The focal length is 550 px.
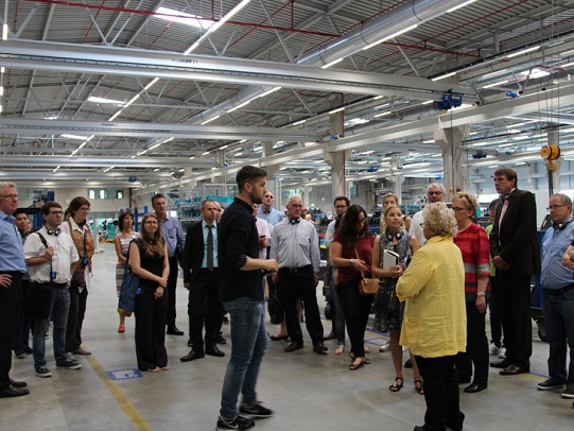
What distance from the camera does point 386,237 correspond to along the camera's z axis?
4780 millimetres

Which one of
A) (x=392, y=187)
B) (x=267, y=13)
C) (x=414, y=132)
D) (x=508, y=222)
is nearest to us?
(x=508, y=222)

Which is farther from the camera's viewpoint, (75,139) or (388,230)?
(75,139)

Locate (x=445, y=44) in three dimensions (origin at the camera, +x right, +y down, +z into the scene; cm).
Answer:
(332, -359, 1147)

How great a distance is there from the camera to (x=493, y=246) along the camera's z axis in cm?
499

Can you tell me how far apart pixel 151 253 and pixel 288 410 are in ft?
6.81

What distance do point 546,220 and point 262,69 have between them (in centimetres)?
510

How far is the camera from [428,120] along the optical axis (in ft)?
42.2

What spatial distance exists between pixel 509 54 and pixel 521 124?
9.66m

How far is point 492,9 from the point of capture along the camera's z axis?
31.4ft

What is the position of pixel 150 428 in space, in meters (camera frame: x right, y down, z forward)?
(-0.95, 1.48, 3.78)

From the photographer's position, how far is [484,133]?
20962 millimetres

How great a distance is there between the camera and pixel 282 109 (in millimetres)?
17965

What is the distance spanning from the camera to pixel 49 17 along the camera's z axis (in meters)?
9.52

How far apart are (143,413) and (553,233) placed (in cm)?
363

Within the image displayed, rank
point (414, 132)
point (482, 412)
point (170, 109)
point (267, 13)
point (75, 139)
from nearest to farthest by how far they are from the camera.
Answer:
1. point (482, 412)
2. point (267, 13)
3. point (414, 132)
4. point (170, 109)
5. point (75, 139)

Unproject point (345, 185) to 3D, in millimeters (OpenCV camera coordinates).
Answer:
(1790, -925, 16720)

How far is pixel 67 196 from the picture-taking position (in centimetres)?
3822

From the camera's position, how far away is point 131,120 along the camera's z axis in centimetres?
1913

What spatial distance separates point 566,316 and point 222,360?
10.8ft

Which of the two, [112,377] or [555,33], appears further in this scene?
[555,33]

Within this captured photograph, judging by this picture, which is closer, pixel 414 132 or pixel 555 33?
pixel 555 33

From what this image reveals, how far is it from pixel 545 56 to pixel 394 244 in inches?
294
